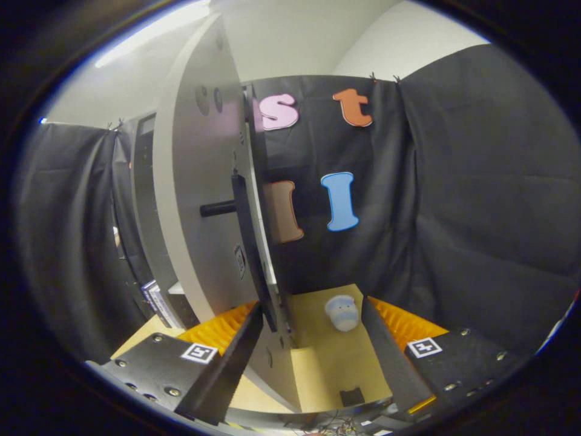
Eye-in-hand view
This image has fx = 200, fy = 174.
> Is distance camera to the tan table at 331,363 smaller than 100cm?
yep
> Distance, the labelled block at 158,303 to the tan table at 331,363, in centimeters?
73.7
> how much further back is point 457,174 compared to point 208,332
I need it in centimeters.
49.9
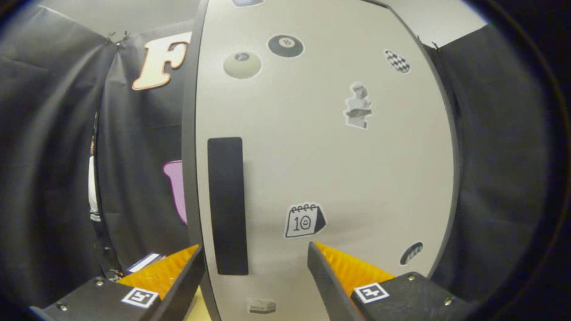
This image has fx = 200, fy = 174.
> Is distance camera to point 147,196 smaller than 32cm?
nope
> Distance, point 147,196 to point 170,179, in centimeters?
12.2
